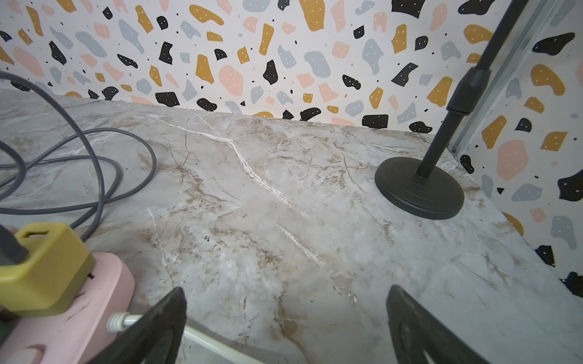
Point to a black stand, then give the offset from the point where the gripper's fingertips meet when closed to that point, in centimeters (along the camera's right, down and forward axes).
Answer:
[419,189], offset (17.6, -4.0, 17.7)

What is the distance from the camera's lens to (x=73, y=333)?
13.2cm

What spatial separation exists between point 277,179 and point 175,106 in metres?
0.380

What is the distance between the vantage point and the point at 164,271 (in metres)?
0.194

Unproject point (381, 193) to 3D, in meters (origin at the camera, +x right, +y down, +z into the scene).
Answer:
(0.133, 0.017, 0.289)

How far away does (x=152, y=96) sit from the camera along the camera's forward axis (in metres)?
0.505

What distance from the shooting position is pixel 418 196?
0.265 metres

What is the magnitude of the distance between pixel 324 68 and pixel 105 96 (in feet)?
1.801

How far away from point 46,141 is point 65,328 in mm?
368

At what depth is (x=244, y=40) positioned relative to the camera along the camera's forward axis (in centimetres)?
41.2

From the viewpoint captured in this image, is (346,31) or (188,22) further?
(188,22)

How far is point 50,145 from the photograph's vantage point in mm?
339

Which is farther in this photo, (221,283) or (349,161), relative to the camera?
(349,161)

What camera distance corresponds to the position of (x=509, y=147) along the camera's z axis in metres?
0.344

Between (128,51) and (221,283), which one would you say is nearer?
(221,283)

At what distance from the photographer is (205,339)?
15.2 cm

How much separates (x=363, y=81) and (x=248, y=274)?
0.406 m

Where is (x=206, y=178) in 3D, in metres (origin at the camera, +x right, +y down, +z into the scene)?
(-0.116, -0.003, 0.296)

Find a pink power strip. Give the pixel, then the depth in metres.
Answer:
[79,315], 0.139 metres
